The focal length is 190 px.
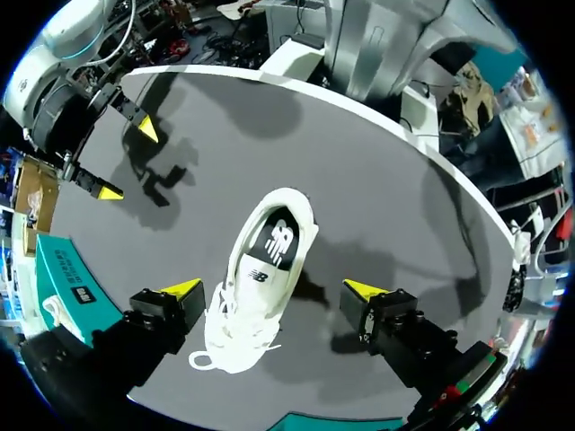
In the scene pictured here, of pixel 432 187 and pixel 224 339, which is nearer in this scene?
pixel 224 339

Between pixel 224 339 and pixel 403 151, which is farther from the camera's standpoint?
pixel 403 151

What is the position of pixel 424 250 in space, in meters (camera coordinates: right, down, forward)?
(0.273, 0.069, 0.278)

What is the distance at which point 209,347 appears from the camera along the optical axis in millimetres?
221

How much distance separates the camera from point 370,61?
1.260 feet

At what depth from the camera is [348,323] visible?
265mm

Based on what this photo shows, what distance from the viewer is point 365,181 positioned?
30.5cm

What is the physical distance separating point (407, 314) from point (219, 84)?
1.646ft

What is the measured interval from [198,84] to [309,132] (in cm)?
31.5

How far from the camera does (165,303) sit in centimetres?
6.5

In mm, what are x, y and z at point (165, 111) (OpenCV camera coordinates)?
(-278, -248, 354)

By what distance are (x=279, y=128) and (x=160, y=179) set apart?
0.833 feet

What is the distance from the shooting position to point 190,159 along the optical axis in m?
0.326

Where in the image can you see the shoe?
(265, 270)

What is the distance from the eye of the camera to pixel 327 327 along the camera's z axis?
265mm

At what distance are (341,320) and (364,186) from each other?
9.06 inches

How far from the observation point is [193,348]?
0.262 m

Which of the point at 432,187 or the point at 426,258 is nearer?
the point at 426,258
